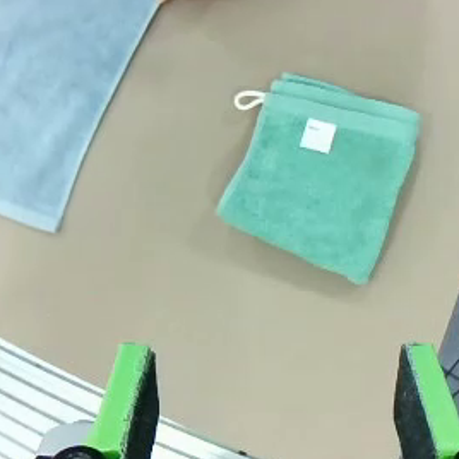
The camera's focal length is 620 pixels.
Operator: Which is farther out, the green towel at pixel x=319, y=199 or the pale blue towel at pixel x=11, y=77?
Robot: the pale blue towel
